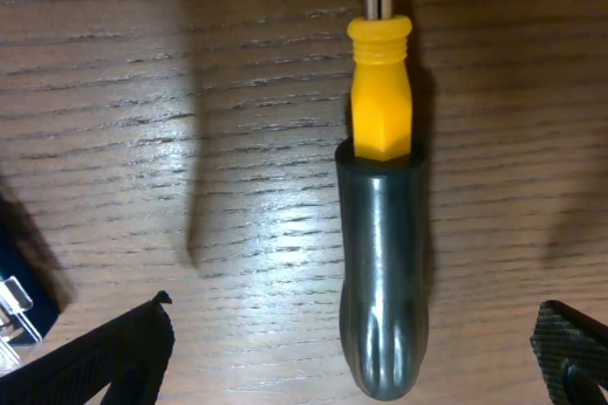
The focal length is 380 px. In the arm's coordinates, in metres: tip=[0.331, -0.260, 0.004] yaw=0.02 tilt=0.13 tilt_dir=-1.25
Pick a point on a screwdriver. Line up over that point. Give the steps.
Screwdriver: at (381, 253)
Going straight down, the gripper lands at: (348, 332)
Offset right in the image: about 0.007 m
Offset up in the image: about 0.027 m
Image right, in the arm's axes = (cos(yaw), sin(yaw)) = (cos(0.02), sin(0.02)) = (1.000, 0.020)
Image up, in the arm's axes = (-sin(yaw), cos(yaw)) = (-0.020, 1.000)
Move = offset right * image right + offset up * image up = 0.007 * (1.000, 0.020) + 0.027 * (-0.020, 1.000) = (0.006, 0.027) m
Goal = tip + move = (0.331, -0.260) + (0.006, 0.027) = (0.337, -0.233) m
Length of the move = sqrt(0.006^2 + 0.027^2) = 0.028 m
Lined up before moving (within 0.02 m)? 0.028 >= 0.02, so no
